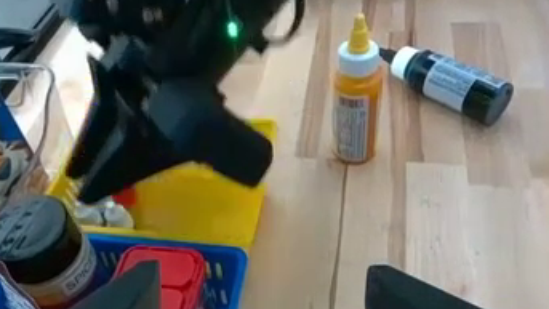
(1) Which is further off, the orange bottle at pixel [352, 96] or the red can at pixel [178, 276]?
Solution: The orange bottle
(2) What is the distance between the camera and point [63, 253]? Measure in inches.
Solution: Roughly 9.9 inches
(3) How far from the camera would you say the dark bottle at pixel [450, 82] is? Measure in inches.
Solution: Roughly 17.2 inches
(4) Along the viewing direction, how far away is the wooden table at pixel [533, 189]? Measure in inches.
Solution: Roughly 15.2 inches
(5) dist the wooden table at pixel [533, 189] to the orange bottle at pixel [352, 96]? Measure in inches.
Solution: Roughly 5.7 inches
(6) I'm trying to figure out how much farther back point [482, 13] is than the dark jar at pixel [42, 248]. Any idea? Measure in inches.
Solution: Roughly 12.0 inches
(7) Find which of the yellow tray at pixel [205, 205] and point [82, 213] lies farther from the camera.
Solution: The yellow tray at pixel [205, 205]
